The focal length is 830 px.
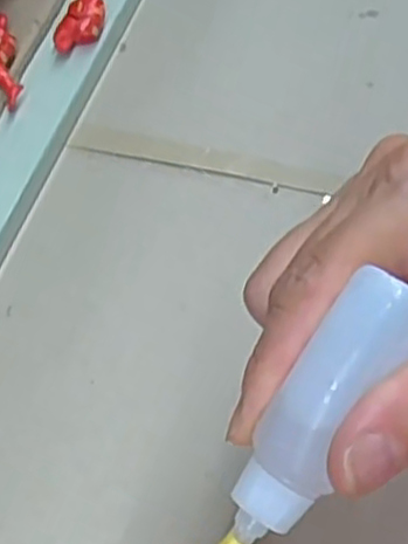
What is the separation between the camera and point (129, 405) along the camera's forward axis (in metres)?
0.306

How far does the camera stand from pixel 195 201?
35.2 cm

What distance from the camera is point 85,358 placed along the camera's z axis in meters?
0.320

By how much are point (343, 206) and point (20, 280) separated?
0.556ft

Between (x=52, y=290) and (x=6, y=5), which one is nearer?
(x=52, y=290)

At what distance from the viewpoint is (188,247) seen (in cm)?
34.1

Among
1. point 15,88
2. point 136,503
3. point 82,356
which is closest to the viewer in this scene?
point 136,503

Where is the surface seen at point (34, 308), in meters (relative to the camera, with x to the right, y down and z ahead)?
(-0.068, 0.015, 0.334)

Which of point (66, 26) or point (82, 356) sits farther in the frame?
point (66, 26)

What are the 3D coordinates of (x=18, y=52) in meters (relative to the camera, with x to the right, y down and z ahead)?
(-0.084, -0.099, 0.384)

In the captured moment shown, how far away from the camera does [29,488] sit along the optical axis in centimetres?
29.4

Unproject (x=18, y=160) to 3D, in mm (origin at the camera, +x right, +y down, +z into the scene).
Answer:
(-80, -48, 362)

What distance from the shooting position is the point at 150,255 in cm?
34.1

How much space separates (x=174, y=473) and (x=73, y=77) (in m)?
0.189

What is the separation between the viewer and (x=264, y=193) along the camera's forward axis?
0.349 metres

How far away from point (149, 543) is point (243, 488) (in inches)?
4.03

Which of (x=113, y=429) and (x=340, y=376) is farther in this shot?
(x=113, y=429)

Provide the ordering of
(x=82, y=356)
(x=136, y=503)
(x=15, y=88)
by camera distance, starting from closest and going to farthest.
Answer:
(x=136, y=503)
(x=82, y=356)
(x=15, y=88)

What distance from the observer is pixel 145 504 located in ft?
0.939

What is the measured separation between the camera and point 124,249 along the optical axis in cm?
34.3

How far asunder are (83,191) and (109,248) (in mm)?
33

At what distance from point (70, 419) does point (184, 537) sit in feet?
0.205
